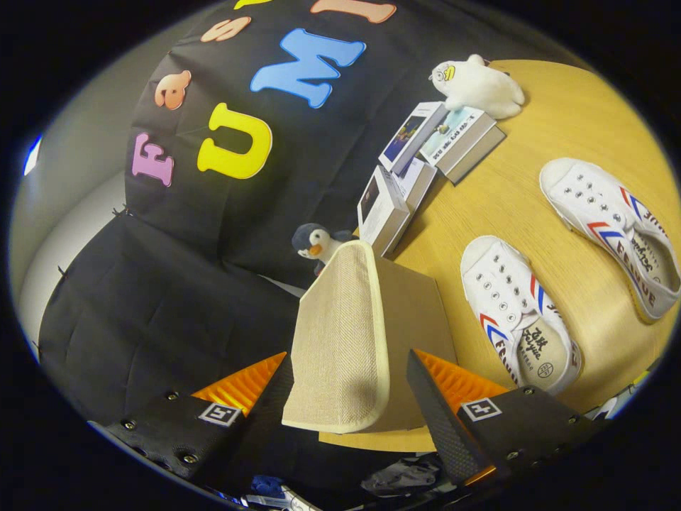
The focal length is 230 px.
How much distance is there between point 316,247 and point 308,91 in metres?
0.623

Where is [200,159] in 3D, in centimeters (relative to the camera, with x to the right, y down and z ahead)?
(-60.5, -48.0, 79.1)

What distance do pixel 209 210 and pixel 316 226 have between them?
68.3 centimetres

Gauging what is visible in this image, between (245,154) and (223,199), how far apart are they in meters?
0.270

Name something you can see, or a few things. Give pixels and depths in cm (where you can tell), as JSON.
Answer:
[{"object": "storage box", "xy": [369, 333], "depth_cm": 21.1}, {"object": "small penguin plush", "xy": [317, 244], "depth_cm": 61.2}, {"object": "round wooden desk", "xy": [526, 213], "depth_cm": 24.6}, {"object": "white plush toy", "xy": [480, 86]}]

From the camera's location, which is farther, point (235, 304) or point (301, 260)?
point (301, 260)

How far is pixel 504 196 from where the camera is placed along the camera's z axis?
0.946ft

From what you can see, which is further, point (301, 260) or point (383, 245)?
point (301, 260)

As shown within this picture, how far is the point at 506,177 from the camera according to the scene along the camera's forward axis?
0.945 ft

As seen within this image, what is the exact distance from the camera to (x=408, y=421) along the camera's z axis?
164mm

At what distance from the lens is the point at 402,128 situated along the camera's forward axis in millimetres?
559

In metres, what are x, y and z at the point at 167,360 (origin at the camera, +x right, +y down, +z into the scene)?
(-0.693, 0.465, 0.637)

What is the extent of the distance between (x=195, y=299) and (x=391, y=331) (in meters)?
0.982

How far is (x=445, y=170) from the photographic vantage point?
384 mm

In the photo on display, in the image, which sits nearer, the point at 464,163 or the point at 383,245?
the point at 464,163

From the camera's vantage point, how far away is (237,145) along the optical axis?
0.757m

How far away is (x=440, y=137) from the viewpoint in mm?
394

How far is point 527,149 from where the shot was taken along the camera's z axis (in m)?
0.247
